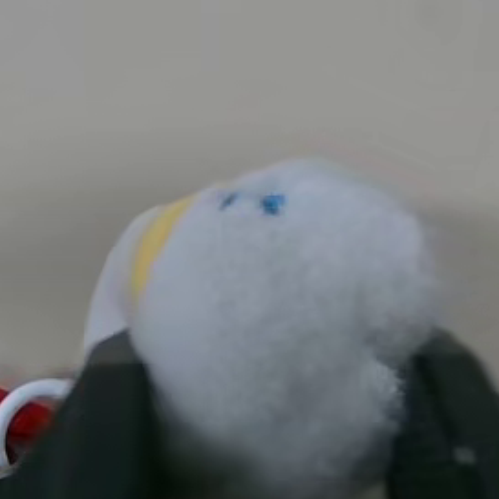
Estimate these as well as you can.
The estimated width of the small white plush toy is 3.4cm.
